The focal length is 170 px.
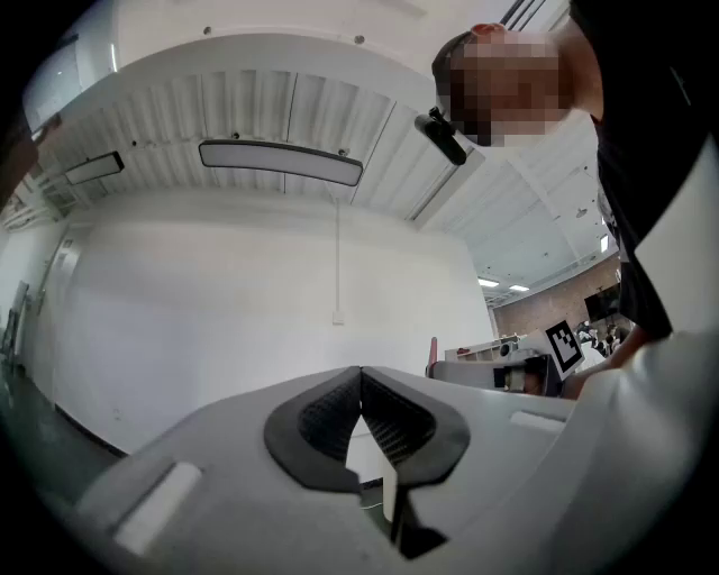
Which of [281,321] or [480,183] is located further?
[480,183]

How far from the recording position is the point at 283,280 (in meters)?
1.29

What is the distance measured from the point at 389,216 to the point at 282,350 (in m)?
1.91

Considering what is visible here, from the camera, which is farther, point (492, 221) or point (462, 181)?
point (492, 221)

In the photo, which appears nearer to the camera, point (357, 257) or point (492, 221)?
point (357, 257)

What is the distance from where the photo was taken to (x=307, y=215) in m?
1.65

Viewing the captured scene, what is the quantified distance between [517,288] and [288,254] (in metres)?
6.39

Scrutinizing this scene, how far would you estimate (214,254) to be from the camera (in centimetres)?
116.1

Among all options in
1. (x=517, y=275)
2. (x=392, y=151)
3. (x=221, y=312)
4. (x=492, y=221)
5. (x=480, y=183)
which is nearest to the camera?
(x=221, y=312)

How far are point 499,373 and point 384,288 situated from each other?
57.75 inches

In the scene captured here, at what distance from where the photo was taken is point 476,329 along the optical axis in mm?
1827

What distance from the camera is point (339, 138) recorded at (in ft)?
3.99

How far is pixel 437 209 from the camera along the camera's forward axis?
1.84 m

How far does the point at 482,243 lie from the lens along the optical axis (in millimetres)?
2696

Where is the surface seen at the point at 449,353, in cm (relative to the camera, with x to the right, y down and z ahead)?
(87.1, 66.5, 147.6)

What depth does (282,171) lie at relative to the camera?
3.579 feet

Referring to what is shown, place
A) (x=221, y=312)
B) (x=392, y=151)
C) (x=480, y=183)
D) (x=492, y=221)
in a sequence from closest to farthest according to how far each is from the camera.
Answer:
(x=221, y=312)
(x=392, y=151)
(x=480, y=183)
(x=492, y=221)

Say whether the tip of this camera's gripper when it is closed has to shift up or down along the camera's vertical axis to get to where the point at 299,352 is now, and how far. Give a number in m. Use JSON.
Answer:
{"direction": "down", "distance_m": 0.424}

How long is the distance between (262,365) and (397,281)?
1.37 m

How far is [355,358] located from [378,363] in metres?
0.19

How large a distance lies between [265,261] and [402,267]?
1331 mm

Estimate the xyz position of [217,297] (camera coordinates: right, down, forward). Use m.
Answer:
(-1.078, 0.090, 1.055)

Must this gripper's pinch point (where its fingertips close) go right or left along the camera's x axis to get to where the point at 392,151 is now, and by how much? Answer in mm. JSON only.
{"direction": "right", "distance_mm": 296}

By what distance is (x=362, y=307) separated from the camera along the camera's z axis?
143.1cm

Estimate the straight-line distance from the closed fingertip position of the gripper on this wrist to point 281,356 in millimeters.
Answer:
1191

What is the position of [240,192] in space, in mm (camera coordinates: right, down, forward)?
(-1302, -1012, 1489)

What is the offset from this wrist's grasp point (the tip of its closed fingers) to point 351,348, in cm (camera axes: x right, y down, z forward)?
(-8.0, 43.6, 114.4)
